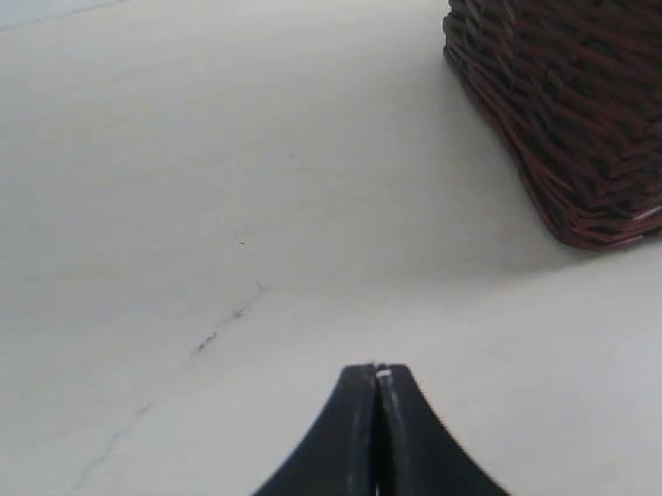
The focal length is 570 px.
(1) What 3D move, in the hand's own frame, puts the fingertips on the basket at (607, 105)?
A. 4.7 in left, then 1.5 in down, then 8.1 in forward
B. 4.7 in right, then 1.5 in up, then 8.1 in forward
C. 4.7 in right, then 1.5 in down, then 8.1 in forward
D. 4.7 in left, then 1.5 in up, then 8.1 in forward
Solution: B
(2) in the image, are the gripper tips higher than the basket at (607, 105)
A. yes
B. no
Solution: B
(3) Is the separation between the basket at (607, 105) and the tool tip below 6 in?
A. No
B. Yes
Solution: A
